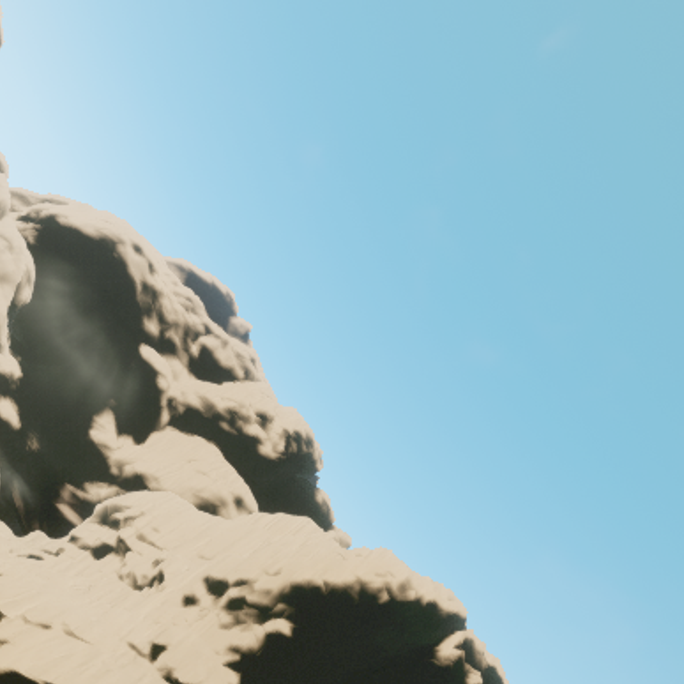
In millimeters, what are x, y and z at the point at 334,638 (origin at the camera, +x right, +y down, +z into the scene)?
(-901, 22981, 43600)

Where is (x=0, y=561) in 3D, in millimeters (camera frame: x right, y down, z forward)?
(-31155, 19958, 47133)

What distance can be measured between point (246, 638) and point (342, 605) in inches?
306

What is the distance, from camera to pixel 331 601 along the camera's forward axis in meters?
43.8

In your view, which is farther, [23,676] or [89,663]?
[89,663]

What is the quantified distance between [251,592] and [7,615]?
59.1ft

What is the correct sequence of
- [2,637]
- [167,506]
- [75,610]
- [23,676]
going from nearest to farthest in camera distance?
1. [23,676]
2. [2,637]
3. [75,610]
4. [167,506]

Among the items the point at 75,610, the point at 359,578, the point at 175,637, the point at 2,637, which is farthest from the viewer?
the point at 359,578

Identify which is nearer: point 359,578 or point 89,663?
point 89,663

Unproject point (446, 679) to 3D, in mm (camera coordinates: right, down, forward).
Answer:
(7462, 25608, 43880)

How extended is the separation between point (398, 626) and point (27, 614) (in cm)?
2793

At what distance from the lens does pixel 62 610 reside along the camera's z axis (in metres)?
37.2

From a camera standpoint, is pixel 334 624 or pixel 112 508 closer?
pixel 334 624

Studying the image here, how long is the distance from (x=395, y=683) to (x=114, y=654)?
67.5ft

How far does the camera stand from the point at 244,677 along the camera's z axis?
133 ft

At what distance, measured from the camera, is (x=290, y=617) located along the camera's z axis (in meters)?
42.7

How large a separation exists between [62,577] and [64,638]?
1402 centimetres

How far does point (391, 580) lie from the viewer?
46.0 m

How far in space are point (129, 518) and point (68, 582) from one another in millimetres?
12886

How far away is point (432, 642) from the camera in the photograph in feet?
151

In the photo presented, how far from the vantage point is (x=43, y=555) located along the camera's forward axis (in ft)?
187

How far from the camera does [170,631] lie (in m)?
41.3

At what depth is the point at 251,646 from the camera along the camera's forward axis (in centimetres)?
4130
